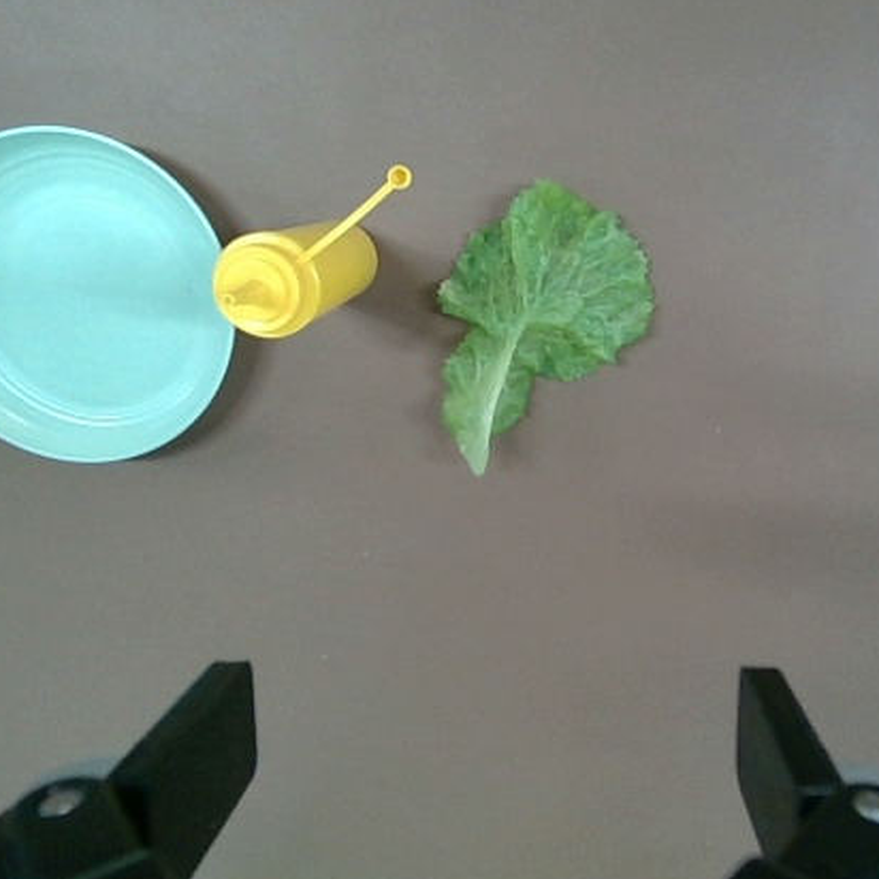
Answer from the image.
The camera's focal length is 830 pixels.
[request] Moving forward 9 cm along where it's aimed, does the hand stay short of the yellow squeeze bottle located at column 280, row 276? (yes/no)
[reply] Yes.
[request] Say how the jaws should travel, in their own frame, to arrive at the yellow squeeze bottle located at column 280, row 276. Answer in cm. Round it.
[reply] The gripper should go 11 cm left, 8 cm up and 20 cm forward.
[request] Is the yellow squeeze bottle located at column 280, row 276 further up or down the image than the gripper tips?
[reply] In the image, the yellow squeeze bottle located at column 280, row 276 appears further up.
